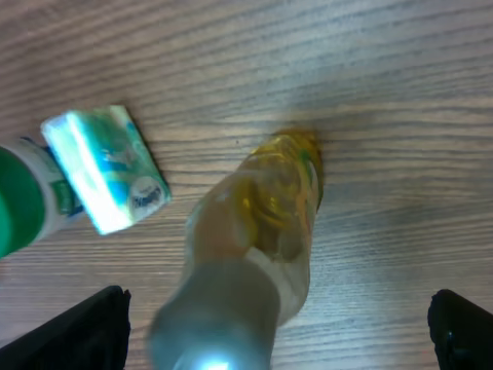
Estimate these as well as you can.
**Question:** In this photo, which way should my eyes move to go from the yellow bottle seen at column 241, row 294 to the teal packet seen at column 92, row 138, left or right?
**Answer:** Left.

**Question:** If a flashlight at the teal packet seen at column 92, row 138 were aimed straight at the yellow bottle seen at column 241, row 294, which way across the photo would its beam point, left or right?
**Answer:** Right.

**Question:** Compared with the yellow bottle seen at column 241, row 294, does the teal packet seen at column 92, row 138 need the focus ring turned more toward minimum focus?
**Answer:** No.

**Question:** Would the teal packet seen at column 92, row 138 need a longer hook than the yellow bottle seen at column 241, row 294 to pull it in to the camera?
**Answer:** Yes.

